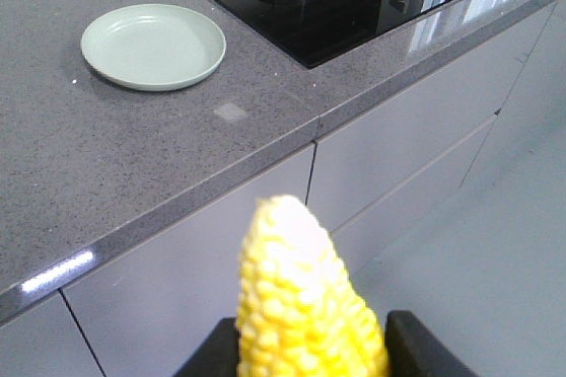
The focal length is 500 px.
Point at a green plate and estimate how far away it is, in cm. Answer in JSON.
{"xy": [155, 46], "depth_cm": 76.9}
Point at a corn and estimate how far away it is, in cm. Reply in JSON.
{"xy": [309, 355], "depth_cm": 9.9}
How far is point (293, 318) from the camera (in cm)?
9.9
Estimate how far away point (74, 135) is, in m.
0.633
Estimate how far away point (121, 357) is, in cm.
83.7
